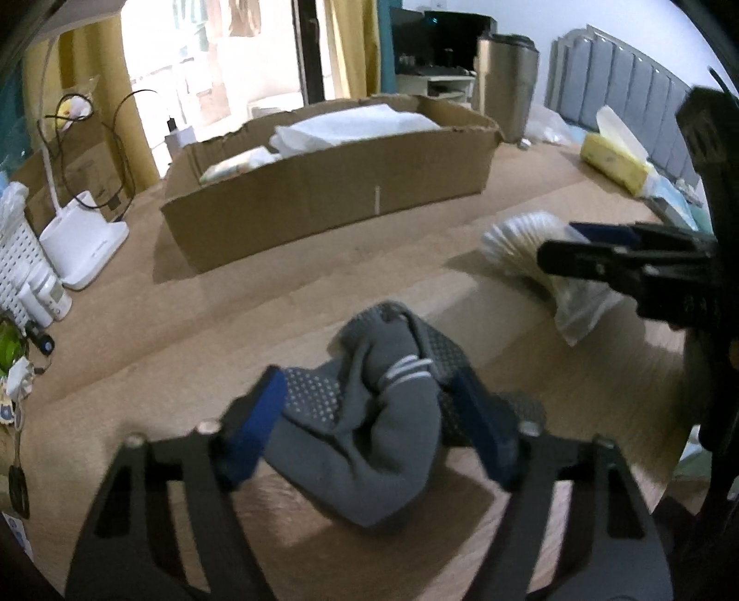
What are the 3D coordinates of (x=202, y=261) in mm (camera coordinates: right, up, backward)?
(-119, 26, -177)

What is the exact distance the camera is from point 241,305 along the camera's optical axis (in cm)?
16.5

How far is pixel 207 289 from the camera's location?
6.88 inches

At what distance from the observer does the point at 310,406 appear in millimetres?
113

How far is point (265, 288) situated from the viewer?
6.80 inches

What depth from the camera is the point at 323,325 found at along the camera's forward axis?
15.3 centimetres

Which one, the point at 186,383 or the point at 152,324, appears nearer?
the point at 186,383

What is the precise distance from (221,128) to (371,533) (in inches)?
103.33

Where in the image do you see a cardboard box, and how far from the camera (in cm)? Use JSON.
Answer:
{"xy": [324, 194], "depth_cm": 17.5}

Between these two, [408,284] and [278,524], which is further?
[408,284]

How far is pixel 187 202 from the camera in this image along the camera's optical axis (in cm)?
13.4

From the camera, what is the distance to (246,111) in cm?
191.3

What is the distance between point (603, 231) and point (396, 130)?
0.17m

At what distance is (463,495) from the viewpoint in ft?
0.30

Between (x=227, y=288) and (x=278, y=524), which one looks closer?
(x=278, y=524)

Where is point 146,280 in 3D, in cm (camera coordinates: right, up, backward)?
(-18.8, 1.6, -18.6)

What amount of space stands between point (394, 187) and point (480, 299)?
0.10 meters

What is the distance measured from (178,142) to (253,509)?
1.120 feet
